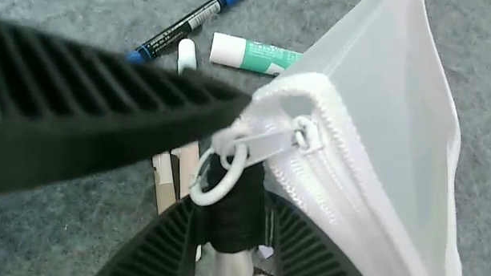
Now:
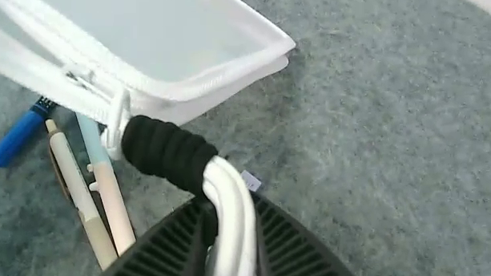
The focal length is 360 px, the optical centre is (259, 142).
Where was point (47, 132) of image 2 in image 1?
hidden
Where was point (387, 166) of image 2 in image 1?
[463, 230]
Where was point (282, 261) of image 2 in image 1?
on the gripper
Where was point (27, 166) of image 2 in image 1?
hidden
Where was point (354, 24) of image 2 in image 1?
[477, 67]
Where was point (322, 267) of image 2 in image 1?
on the gripper
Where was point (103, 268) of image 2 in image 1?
hidden
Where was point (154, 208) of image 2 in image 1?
hidden
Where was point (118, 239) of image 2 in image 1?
hidden
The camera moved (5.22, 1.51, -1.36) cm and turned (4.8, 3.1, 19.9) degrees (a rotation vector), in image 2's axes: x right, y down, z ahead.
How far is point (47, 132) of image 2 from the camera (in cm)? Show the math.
Same point in image 1: hidden, so can't triangulate
Depth ≈ 25.4 cm
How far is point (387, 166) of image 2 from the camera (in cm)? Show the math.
Same point in image 1: (463, 230)
Lens distortion: small
With the camera's turn undone = (463, 230) rotated by (-4.8, -3.1, -19.9) degrees = (464, 188)
Shift in x = 464 - 387 = 77 px
Pixels from centre = 464 - 259 = 205 px
Depth = (focal length × move right - pixels from centre × move ahead) / shift = (360 × 5.22 - 205 × (-1.36)) / 77 = (1879.2 - (-278.8)) / 77 = 2158 / 77 = 28.0 cm
